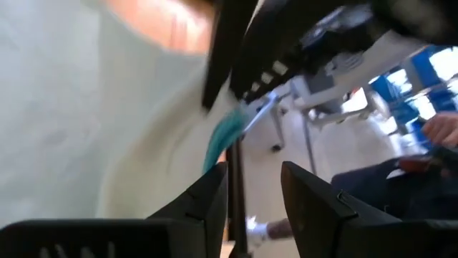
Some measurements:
<question>Must the jaws be moved left so they line up with the teal towel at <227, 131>? (yes/no)</question>
<answer>yes</answer>
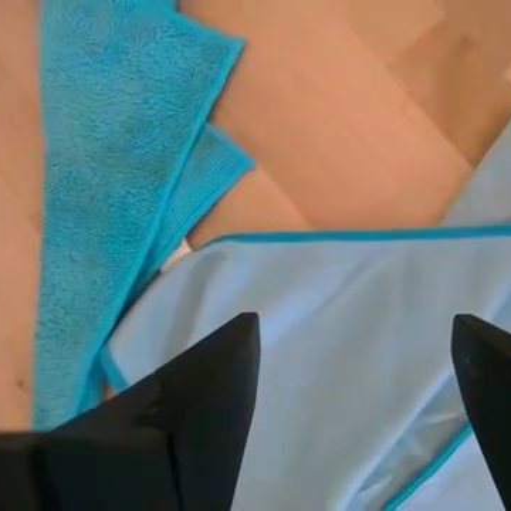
<question>Must the jaws be moved left so they line up with the teal towel at <145, 165>? (yes/no)</question>
<answer>yes</answer>
